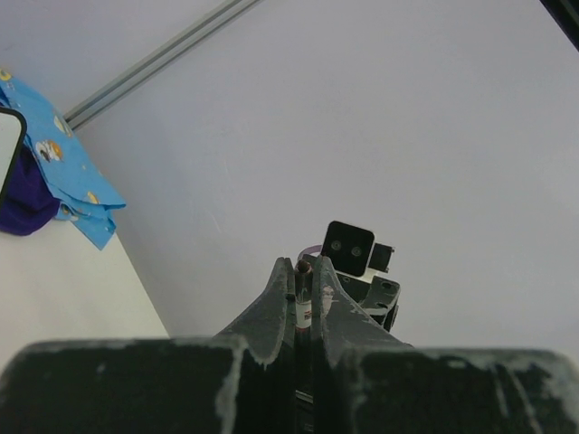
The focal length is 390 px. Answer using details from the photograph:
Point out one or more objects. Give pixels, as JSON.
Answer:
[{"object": "white marker", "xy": [305, 312]}]

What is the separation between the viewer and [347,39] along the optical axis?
77.3 centimetres

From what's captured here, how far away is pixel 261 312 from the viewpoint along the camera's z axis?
92 millimetres

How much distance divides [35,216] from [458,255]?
0.70 meters

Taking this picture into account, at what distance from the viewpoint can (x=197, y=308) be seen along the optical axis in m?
0.81

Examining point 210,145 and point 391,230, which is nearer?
point 391,230

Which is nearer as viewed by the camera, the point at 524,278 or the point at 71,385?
the point at 71,385

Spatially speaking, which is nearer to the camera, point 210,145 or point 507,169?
point 507,169

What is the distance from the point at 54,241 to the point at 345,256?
50.2 centimetres

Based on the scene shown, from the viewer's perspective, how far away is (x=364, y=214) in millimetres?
753

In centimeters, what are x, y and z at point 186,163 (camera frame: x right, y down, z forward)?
(-21.4, -11.3, 83.3)

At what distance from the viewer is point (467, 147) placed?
2.354ft

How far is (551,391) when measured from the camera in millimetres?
30

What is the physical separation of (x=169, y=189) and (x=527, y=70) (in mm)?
742

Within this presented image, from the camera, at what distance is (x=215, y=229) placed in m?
0.81

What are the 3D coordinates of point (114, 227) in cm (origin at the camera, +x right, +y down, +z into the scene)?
(-33.8, 2.0, 77.5)

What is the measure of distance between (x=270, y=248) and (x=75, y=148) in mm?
417

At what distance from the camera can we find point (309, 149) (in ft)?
2.56
